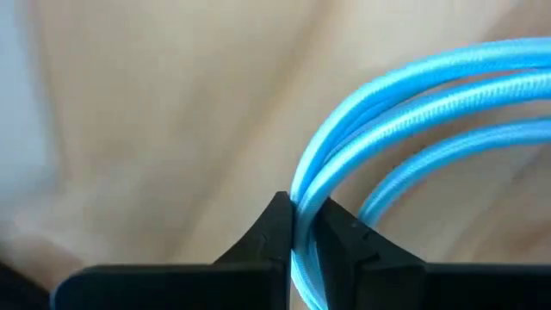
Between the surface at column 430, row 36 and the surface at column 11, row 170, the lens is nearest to the surface at column 430, row 36.
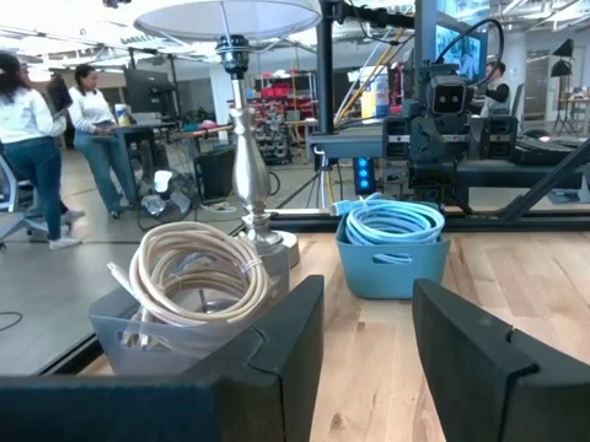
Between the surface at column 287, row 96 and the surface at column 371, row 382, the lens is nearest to the surface at column 371, row 382.
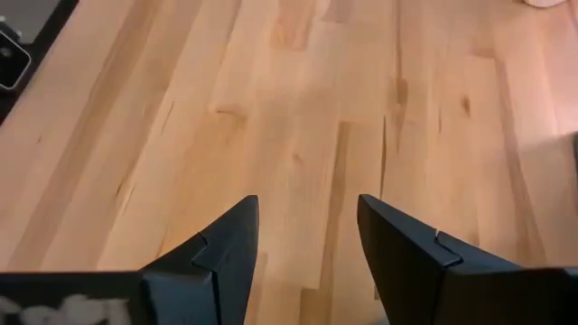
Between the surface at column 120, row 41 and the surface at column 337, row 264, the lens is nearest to the surface at column 337, row 264.
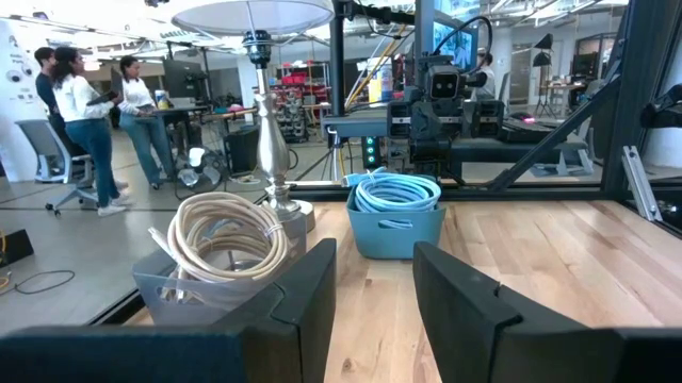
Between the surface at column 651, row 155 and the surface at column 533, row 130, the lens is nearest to the surface at column 651, row 155.
